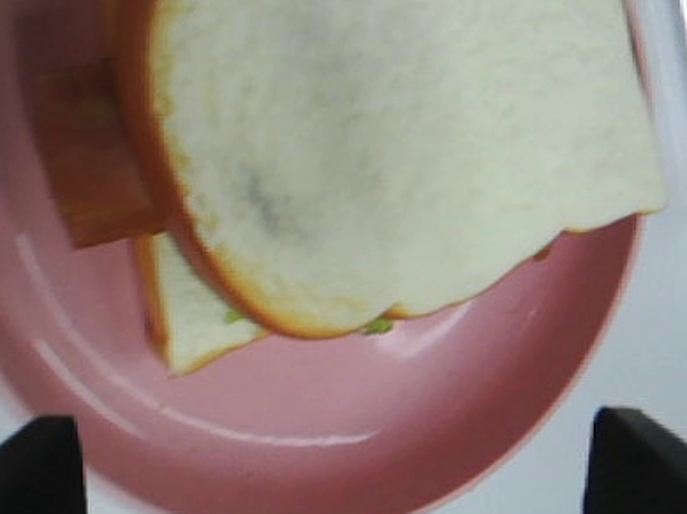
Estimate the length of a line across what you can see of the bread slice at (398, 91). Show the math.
Real size: about 12.4 cm
Edge pixels: (140, 152), (627, 38)
Apparent size = sqrt((627 - 140)^2 + (152 - 38)^2) = 500 px
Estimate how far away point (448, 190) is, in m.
0.205
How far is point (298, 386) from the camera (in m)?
0.259
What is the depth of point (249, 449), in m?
0.252
